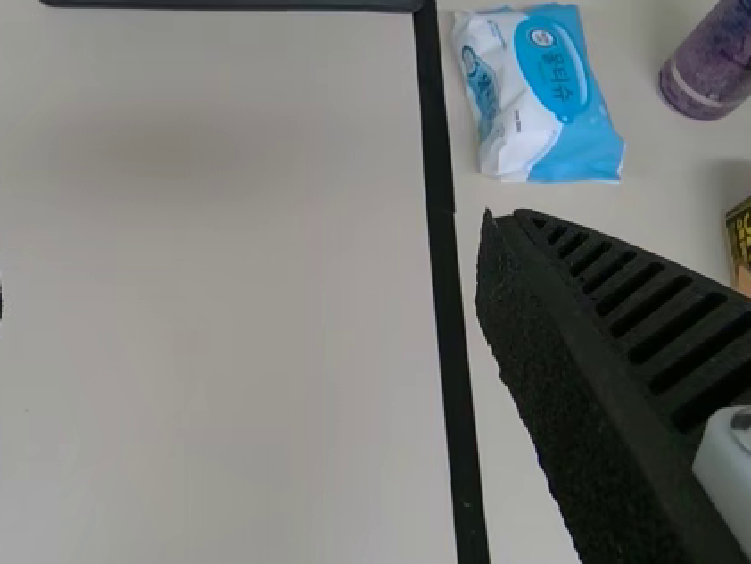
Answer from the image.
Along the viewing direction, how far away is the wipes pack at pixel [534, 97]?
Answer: 44.1 centimeters
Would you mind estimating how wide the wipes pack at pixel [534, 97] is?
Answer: 7.9 centimeters
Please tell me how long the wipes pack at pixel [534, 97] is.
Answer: 11.7 centimeters
